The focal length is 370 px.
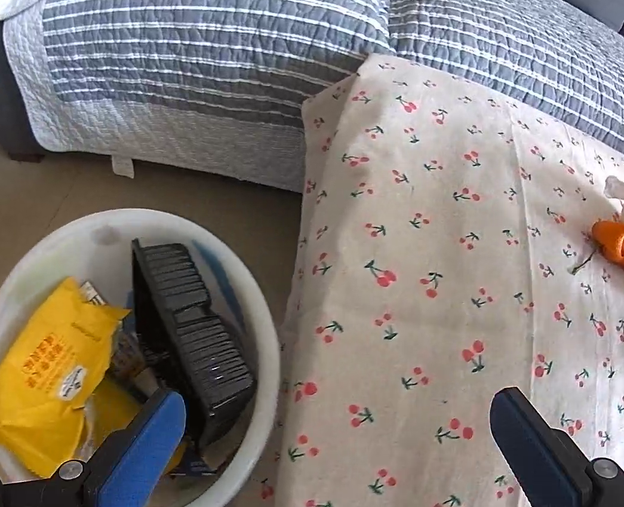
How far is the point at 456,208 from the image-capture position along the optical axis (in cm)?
21.9

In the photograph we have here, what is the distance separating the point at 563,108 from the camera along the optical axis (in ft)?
1.001

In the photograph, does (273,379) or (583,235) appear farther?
(583,235)

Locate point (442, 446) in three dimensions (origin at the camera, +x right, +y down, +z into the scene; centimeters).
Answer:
(6.0, 8.9, 14.5)

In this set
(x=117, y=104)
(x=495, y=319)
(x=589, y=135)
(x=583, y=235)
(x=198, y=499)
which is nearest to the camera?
(x=198, y=499)

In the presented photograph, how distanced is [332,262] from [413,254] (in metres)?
0.047

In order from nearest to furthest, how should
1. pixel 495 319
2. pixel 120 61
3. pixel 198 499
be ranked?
pixel 198 499 < pixel 495 319 < pixel 120 61

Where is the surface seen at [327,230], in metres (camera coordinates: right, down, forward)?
(0.009, -0.014, 0.217)

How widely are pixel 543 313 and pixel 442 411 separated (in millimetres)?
91

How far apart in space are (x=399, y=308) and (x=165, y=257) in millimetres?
131

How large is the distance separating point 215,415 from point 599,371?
224mm

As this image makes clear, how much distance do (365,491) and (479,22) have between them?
0.421 metres

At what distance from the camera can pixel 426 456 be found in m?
0.143

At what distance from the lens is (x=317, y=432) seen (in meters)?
0.149

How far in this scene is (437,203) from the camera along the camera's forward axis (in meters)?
0.222

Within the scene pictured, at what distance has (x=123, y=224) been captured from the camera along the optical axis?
20.4 cm

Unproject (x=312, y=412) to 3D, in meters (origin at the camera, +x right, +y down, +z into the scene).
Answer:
(-0.001, 0.071, 0.154)

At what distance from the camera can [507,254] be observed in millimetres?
203

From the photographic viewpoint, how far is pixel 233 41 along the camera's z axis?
328mm

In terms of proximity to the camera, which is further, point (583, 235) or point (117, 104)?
point (117, 104)

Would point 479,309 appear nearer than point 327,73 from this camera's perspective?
Yes

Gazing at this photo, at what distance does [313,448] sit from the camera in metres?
0.146

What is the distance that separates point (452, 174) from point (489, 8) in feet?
0.882
